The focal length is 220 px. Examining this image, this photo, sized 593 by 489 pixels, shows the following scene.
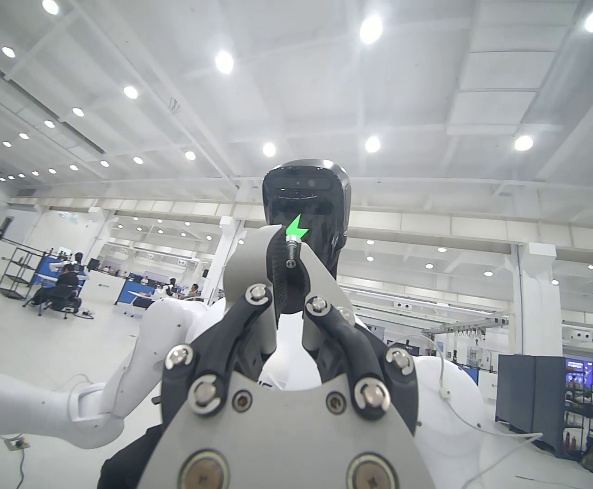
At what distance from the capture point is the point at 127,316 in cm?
525.8

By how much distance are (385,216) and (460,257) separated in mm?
2476

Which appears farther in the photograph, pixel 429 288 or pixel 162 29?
pixel 429 288

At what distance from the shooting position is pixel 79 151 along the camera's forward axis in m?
5.316

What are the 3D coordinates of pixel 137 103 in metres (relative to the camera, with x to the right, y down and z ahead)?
(-2.771, -2.638, 3.849)

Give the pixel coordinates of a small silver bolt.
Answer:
(292, 250)

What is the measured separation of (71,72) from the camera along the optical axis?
3470mm

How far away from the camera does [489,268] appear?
17.740ft

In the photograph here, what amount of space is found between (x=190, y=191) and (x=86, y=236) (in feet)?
10.687

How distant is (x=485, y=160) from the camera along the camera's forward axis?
3210 mm

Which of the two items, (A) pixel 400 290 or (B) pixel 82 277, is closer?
(B) pixel 82 277

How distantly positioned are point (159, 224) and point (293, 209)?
7.479 meters

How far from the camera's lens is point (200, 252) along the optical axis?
678.5 cm

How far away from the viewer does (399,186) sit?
4.136 metres

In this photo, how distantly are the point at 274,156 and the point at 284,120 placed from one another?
812 millimetres

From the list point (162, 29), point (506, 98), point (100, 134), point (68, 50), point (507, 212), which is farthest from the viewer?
point (100, 134)

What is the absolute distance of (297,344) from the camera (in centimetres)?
30.2

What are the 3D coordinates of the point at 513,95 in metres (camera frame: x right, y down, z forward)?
(2.657, -1.801, 2.338)
